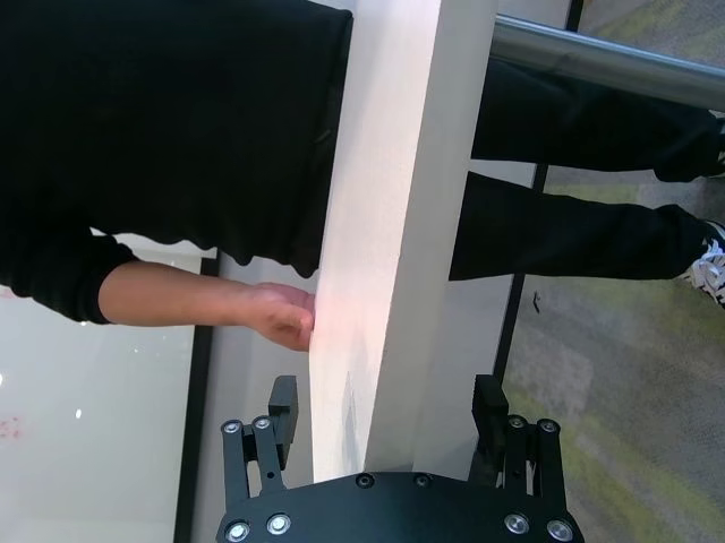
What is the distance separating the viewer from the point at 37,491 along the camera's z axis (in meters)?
1.366

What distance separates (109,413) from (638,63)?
154.1 centimetres

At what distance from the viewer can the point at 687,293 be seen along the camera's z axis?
3.005 ft

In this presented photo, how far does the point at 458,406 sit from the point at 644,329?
746mm

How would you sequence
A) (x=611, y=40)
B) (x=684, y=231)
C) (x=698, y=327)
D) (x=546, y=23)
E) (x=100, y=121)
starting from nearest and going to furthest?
(x=100, y=121) < (x=684, y=231) < (x=698, y=327) < (x=611, y=40) < (x=546, y=23)

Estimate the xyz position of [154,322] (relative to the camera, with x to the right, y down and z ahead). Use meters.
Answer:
(-0.252, 0.058, 0.550)

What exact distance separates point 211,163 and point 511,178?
1.192 meters

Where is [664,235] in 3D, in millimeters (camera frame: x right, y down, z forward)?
(526, -69, 754)

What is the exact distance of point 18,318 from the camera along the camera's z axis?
1.265 m

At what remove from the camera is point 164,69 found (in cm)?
49.9

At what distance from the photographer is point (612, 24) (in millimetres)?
1229

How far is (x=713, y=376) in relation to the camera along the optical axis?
0.841 metres

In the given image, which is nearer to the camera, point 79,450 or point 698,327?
point 698,327

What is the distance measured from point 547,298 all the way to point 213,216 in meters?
1.116

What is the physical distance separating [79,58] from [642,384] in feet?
3.872

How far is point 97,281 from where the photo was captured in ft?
1.811

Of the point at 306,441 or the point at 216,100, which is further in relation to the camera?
the point at 306,441

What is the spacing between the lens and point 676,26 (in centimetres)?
101.8

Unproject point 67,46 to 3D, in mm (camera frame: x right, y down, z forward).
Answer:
(-311, -246, 472)

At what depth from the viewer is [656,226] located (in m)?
0.749

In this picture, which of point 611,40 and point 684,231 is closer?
point 684,231

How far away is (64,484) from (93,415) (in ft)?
0.815

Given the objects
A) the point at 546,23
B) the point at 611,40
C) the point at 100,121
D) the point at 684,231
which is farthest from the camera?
the point at 546,23
